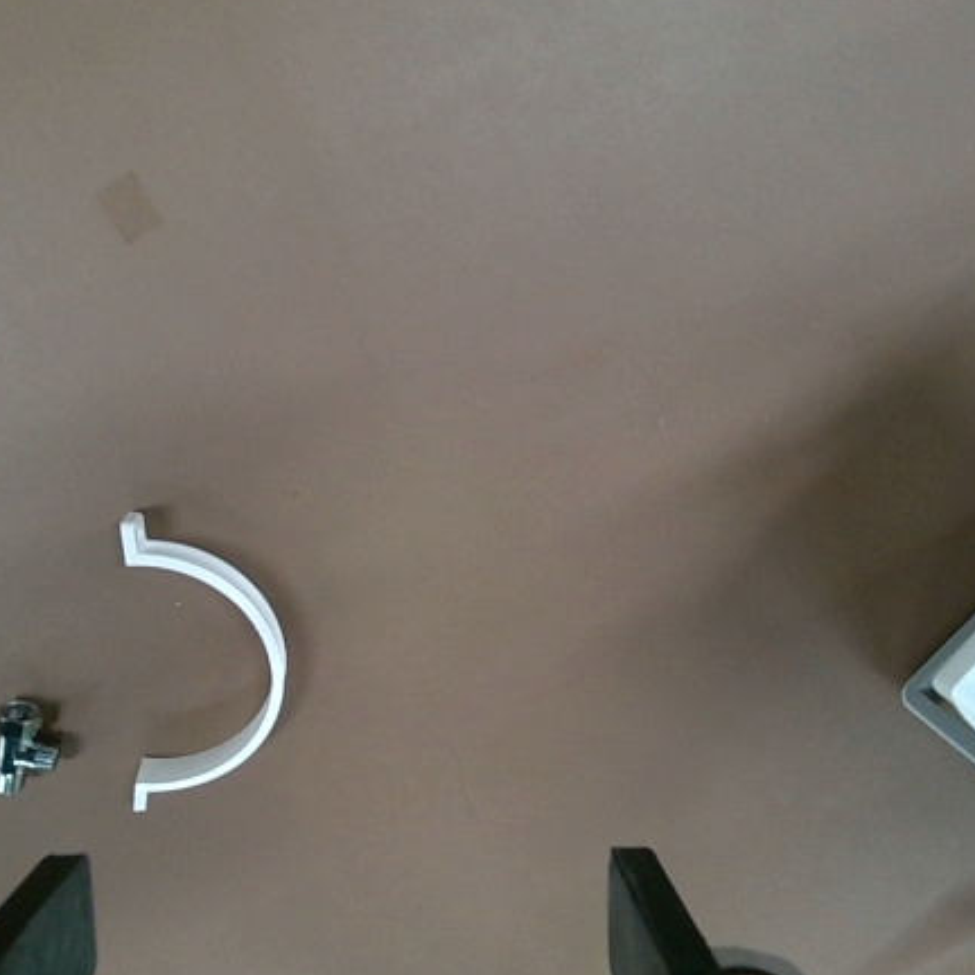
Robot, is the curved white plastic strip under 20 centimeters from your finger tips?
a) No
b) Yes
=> a)
